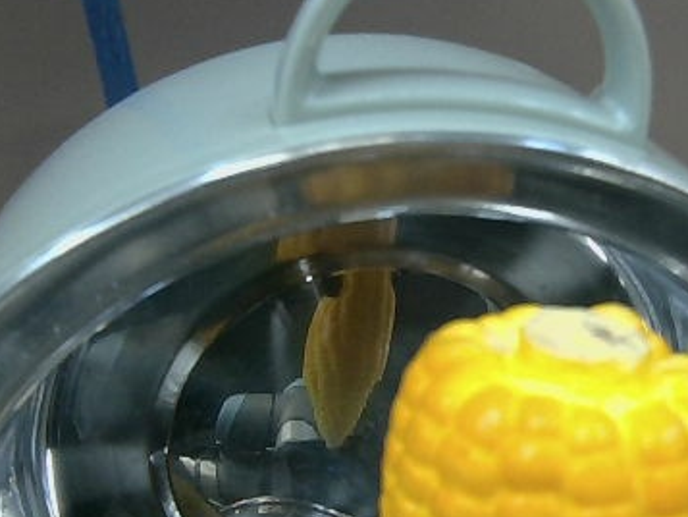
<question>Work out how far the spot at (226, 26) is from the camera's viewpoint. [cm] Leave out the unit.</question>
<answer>28.1</answer>
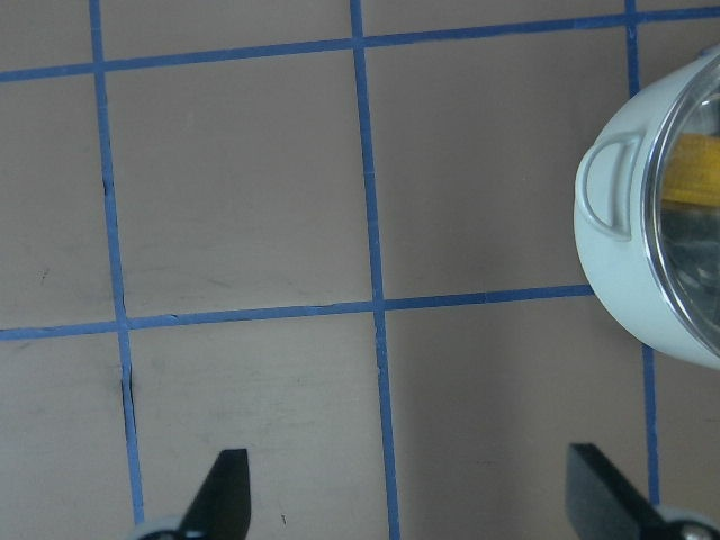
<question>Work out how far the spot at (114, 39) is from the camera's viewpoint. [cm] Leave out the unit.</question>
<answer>47.4</answer>
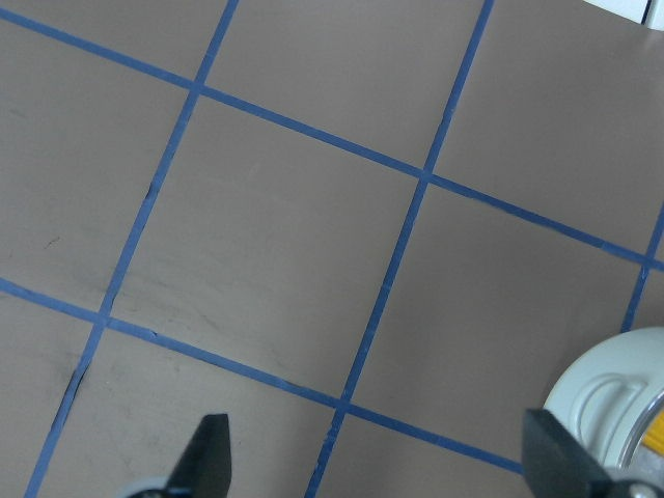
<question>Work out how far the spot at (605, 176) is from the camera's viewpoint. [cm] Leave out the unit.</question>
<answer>48.7</answer>
